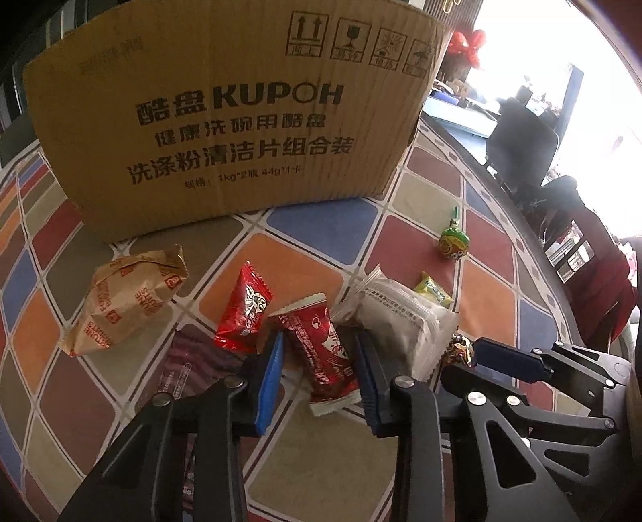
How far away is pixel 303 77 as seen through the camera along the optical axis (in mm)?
89

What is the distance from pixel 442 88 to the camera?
1.558 meters

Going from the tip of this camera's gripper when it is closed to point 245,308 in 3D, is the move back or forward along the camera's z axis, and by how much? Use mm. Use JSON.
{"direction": "back", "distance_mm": 18}

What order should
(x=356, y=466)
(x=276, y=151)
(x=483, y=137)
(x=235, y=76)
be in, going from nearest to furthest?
1. (x=235, y=76)
2. (x=356, y=466)
3. (x=276, y=151)
4. (x=483, y=137)

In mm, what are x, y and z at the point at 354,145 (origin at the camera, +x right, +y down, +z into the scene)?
(22, -78, 135)

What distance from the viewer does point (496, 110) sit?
203.4cm

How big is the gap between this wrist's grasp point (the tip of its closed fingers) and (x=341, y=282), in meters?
0.038

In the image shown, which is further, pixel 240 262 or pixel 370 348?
pixel 240 262

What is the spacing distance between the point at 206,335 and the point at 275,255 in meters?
0.065

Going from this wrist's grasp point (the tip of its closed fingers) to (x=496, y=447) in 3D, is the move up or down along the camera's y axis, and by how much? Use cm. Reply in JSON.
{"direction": "down", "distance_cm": 1.9}

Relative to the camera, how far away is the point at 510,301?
0.548 ft

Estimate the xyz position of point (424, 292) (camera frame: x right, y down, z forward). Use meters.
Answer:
(0.064, 0.011, 0.138)

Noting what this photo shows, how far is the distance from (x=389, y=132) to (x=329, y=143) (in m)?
0.040

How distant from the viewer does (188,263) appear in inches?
5.53

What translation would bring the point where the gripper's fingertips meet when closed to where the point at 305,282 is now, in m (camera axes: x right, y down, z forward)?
(-0.007, -0.029, 0.016)

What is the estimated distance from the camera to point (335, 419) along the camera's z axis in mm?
111

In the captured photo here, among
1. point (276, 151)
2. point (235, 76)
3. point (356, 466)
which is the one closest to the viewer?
point (235, 76)

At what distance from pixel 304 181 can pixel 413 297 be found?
0.321 ft

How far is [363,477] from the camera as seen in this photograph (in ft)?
0.311

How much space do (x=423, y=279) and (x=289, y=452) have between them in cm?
12.8

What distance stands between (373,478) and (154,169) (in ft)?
0.661

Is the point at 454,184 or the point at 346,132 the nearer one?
the point at 346,132

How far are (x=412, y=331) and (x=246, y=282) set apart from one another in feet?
0.269

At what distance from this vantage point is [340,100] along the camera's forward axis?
10.5 cm

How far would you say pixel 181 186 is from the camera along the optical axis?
0.121 meters

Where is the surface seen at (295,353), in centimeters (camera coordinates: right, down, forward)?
(-1.2, 4.2, 12.4)
